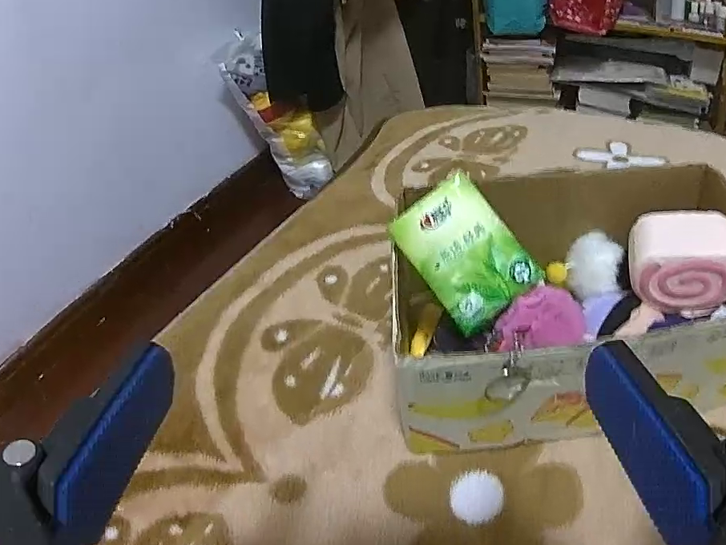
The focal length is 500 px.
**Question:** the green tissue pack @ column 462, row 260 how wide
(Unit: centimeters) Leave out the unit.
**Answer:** 7.5

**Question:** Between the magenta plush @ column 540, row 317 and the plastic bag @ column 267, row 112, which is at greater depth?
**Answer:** plastic bag

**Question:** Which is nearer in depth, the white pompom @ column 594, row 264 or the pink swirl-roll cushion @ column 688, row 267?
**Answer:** pink swirl-roll cushion

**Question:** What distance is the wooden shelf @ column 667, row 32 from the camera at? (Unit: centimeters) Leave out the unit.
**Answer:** 101.1

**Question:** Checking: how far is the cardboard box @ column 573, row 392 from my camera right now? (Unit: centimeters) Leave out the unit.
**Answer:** 23.7

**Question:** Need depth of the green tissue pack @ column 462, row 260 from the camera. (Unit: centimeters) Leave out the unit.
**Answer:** 25.6

